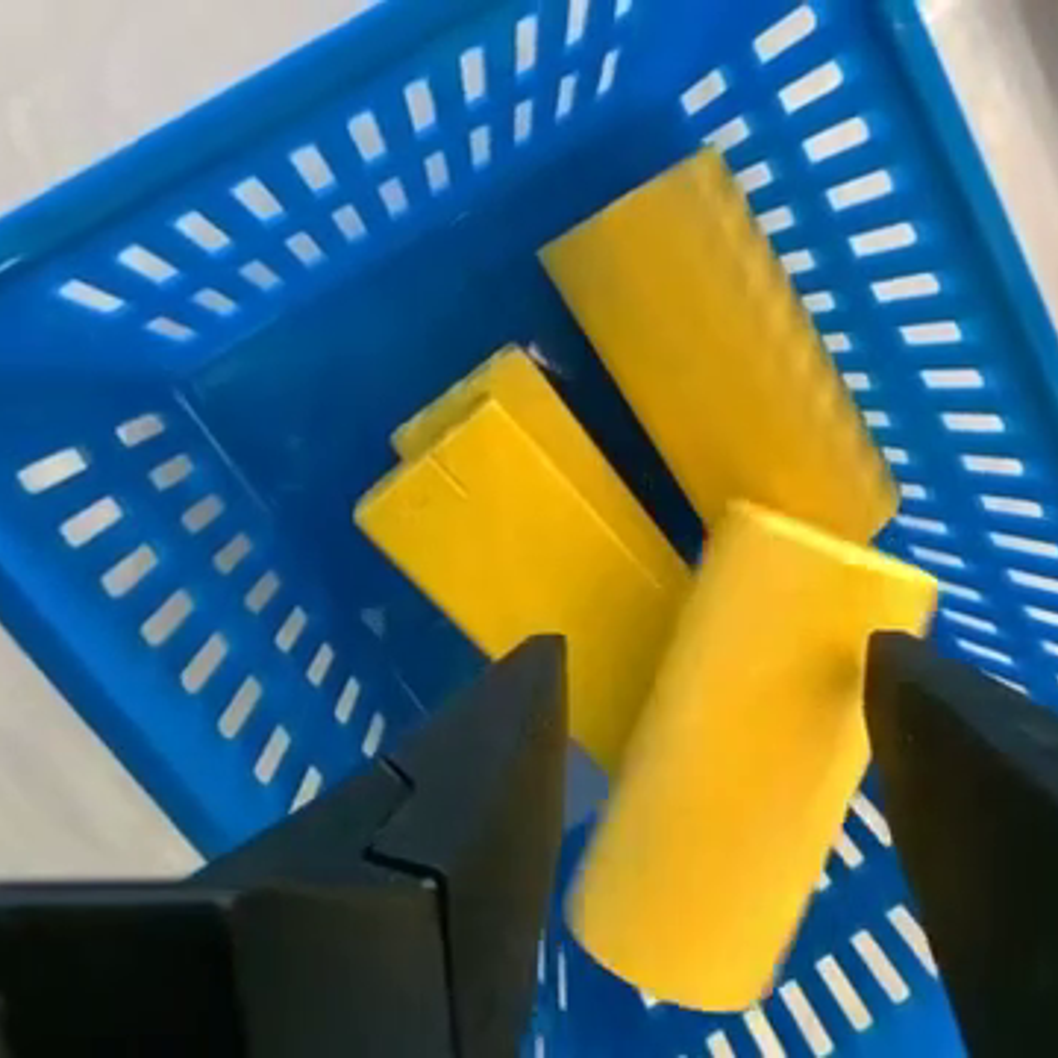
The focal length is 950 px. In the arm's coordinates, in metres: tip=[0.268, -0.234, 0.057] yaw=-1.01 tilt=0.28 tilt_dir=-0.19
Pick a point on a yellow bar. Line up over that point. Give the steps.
Yellow bar: at (495, 533)
Going straight down, the gripper lands at: (739, 678)
Gap right in the image ≈ -0.027 m
Gap up in the image ≈ 0.013 m
Image right, in the arm's axes = (cos(yaw), sin(yaw)) = (cos(-1.01), sin(-1.01)) = (0.532, -0.847)
Image up, in the arm's axes = (-sin(yaw), cos(yaw)) = (0.847, 0.532)
Move = gap right × image right + gap up × image up = -0.027 × (0.532, -0.847) + 0.013 × (0.847, 0.532) = (-0.003, 0.030) m
New position = tip + move = (0.268, -0.234) + (-0.003, 0.030) = (0.265, -0.204) m
Distance to move = √((-0.003)² + 0.030²) = 0.030 m
Lined up before the move (within 0.02 m)? 0.030 ≥ 0.02, so no
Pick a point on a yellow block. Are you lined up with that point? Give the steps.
Yellow block: at (750, 750)
Going straight down, the gripper lands at: (739, 678)
Gap right in the image ≈ 0.001 m
Gap up in the image ≈ -0.009 m
Image right, in the arm's axes = (cos(yaw), sin(yaw)) = (cos(-1.01), sin(-1.01)) = (0.532, -0.847)
Image up, in the arm's axes = (-sin(yaw), cos(yaw)) = (0.847, 0.532)
Move = gap right × image right + gap up × image up = 0.001 × (0.532, -0.847) + (-0.009) × (0.847, 0.532) = (-0.007, -0.006) m
New position = tip + move = (0.268, -0.234) + (-0.007, -0.006) = (0.261, -0.240) m
Distance to move = √((-0.007)² + (-0.006)²) = 0.009 m
Lined up (within 0.02 m)? 0.009 < 0.02, so yes
